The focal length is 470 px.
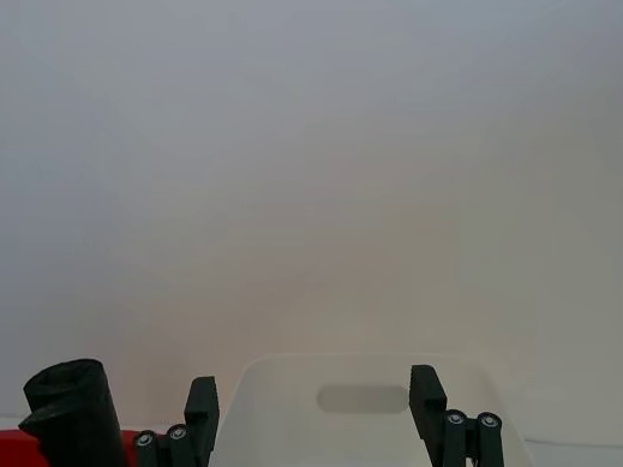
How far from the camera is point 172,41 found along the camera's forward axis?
371mm

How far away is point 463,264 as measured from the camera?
0.399 m

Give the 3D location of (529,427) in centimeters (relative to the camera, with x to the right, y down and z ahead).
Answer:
(20.4, 18.2, 44.1)

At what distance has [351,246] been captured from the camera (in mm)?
405

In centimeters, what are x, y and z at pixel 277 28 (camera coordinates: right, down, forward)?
(-2.6, -15.6, 35.9)

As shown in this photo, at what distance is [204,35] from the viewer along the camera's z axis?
14.44 inches

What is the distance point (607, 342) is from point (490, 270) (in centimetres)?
12.2

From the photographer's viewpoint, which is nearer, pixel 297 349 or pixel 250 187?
pixel 250 187

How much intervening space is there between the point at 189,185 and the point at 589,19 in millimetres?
328

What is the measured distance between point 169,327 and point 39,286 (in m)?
0.136

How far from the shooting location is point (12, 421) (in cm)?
50.5

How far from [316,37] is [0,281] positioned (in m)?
0.381

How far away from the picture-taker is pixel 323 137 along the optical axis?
380mm

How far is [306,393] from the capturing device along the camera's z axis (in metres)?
0.404

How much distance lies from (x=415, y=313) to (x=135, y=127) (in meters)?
0.290

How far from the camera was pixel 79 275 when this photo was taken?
445 mm

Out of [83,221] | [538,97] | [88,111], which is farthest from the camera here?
[83,221]

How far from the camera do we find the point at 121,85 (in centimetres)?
38.6

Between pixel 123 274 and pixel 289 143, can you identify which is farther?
pixel 123 274

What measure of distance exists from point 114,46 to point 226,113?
0.343ft

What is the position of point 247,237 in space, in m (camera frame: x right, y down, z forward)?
(-0.056, 0.003, 0.414)

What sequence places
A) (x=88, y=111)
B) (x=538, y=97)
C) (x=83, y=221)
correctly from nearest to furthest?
(x=538, y=97) < (x=88, y=111) < (x=83, y=221)
